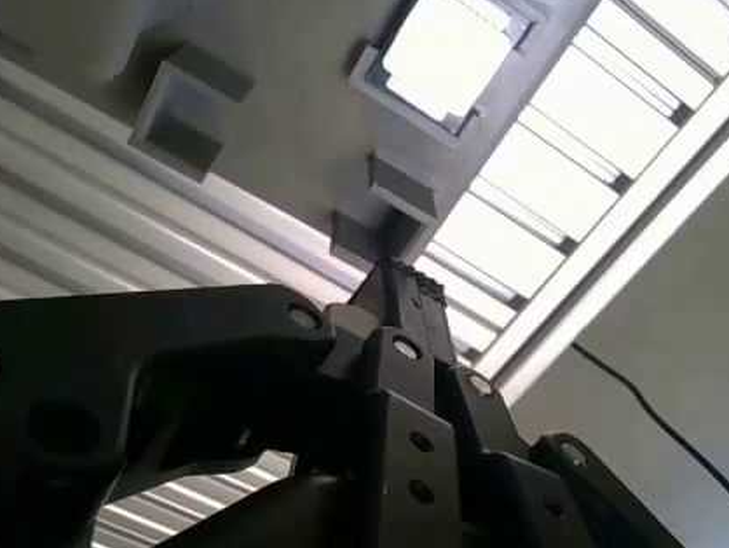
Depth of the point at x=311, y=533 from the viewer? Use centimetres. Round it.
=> 8 centimeters
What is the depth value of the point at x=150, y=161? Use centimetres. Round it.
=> 33 centimeters
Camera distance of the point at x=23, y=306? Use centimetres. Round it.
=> 8 centimeters
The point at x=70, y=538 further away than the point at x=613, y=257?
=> no
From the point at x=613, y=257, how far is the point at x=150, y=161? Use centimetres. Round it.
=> 23 centimeters
